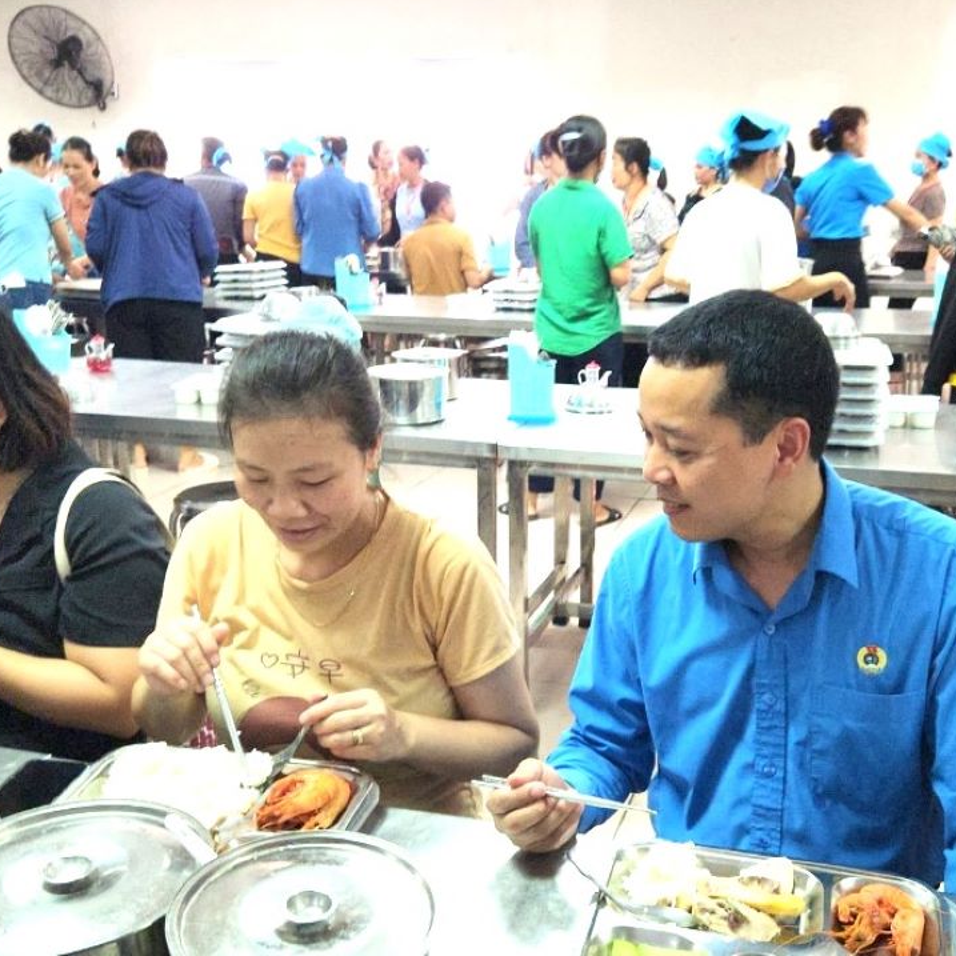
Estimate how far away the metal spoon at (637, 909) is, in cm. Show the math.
Edge pixels: (564, 856), (695, 923)
Physical span parallel to the image plane ≈ 13.9 cm
Span in the image = √((695 − 564)² + (923 − 856)²) = 147 px
Focal length ≈ 1150 px
Depth = focal length × physical span ÷ span in the image = 1150 × 13.9 ÷ 147 = 108.7 cm
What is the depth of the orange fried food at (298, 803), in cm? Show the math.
Edge pixels: (257, 804), (351, 800)
Physical span parallel to the image plane ≈ 10.4 cm
Span in the image = √((351 − 257)² + (804 − 800)²) = 94 px
Depth = focal length × physical span ÷ span in the image = 1150 × 10.4 ÷ 94 = 127.2 cm
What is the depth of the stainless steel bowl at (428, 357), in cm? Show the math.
Edge pixels: (393, 351), (457, 396)
Physical span parallel to the image plane ≈ 25.0 cm
Span in the image = √((457 − 393)² + (396 − 351)²) = 78 px
Depth = focal length × physical span ÷ span in the image = 1150 × 25.0 ÷ 78 = 368.6 cm
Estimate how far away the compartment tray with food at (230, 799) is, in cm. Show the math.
Edge pixels: (71, 782), (372, 815)
Physical span parallel to the image plane ≈ 35.2 cm
Span in the image = √((372 − 71)² + (815 − 782)²) = 303 px
Depth = focal length × physical span ÷ span in the image = 1150 × 35.2 ÷ 303 = 133.6 cm
